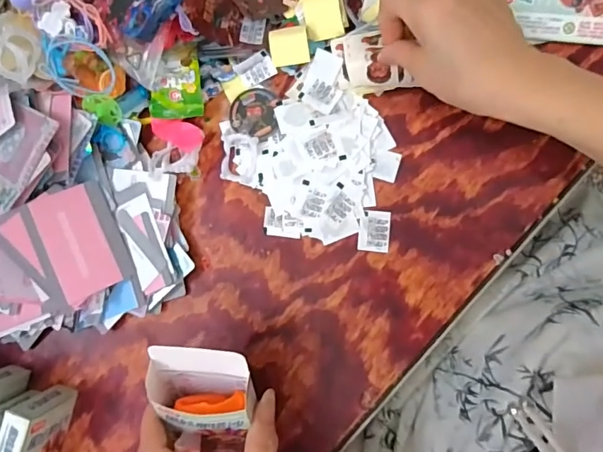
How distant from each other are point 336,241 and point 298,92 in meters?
0.13

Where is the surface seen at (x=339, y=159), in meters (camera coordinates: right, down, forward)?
(0.030, -0.055, 0.385)

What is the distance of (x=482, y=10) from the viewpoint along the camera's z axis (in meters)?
0.30

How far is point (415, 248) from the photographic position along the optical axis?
15.24 inches

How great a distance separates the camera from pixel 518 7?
358mm

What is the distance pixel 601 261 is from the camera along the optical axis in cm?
41.7

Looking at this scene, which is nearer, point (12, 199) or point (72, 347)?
point (12, 199)

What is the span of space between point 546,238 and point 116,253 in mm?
364

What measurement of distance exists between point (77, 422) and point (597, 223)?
1.539 feet

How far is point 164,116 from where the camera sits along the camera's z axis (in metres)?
0.41

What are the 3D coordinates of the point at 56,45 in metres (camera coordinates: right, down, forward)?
(-0.198, -0.146, 0.365)

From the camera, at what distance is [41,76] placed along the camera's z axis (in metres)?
0.37

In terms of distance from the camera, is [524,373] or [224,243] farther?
[224,243]

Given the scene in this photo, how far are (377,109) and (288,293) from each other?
16.7 centimetres

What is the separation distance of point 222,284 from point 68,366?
153mm

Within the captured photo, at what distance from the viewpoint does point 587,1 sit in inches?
13.92

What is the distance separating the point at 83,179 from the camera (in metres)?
0.39

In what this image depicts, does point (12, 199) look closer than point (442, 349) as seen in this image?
Yes

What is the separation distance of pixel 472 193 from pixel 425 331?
0.11 m

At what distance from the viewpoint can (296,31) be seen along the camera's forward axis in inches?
14.85

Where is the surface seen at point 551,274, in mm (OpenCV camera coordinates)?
(205, 37, 416)
